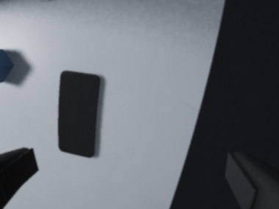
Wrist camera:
[request] How far apart are the point at (246, 44) and the phone located at (77, 112) in real space, point to point? Use a full sentence.
[reply] The direct distance between the point at (246, 44) and the phone located at (77, 112) works out to 117.5 centimetres.
[request] Check if the point at (215, 79) is closer to camera than the point at (184, 84). True or false?
[reply] false
[request] Please give distance of the point at (230, 19) from the point at (184, 84). Reply in plain English.
[reply] Straight-line distance, the point at (230, 19) to the point at (184, 84): 105.2 centimetres.
